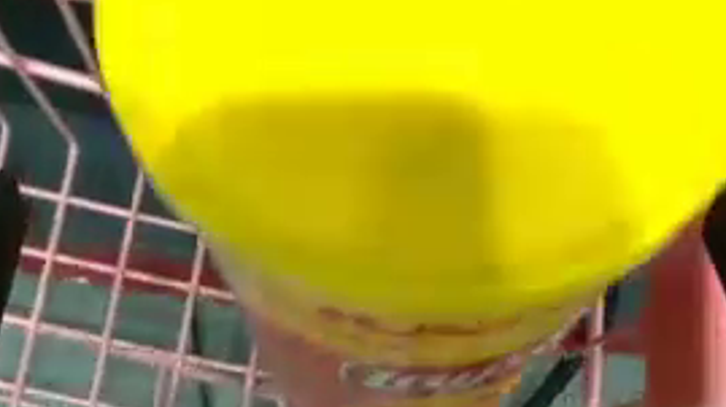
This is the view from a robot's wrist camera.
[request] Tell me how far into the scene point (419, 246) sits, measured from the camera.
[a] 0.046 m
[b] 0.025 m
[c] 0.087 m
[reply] [c] 0.087 m
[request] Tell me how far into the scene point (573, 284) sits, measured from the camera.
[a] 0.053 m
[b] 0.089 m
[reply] [b] 0.089 m
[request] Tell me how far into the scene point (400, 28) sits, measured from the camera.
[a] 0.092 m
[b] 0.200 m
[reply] [a] 0.092 m
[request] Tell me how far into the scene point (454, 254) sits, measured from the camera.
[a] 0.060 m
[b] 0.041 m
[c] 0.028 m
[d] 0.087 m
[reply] [d] 0.087 m
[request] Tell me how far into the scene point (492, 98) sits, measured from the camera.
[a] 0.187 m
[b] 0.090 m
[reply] [b] 0.090 m
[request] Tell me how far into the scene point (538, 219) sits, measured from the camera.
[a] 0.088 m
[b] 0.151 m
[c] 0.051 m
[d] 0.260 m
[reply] [a] 0.088 m
